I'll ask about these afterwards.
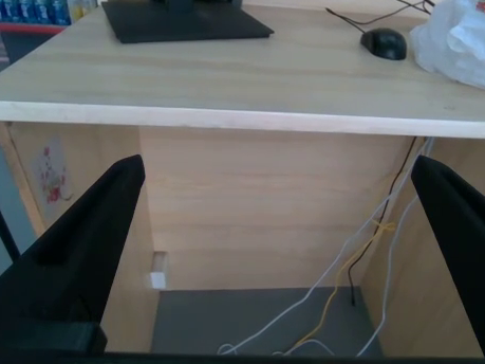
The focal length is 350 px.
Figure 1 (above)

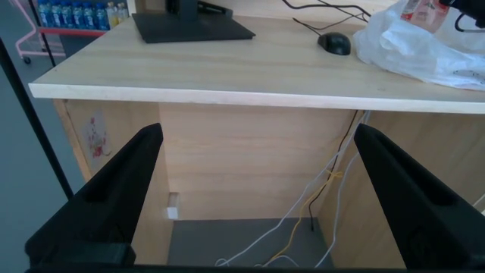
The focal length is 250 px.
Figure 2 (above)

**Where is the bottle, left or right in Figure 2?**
Left

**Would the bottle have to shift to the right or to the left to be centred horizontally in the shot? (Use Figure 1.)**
Right

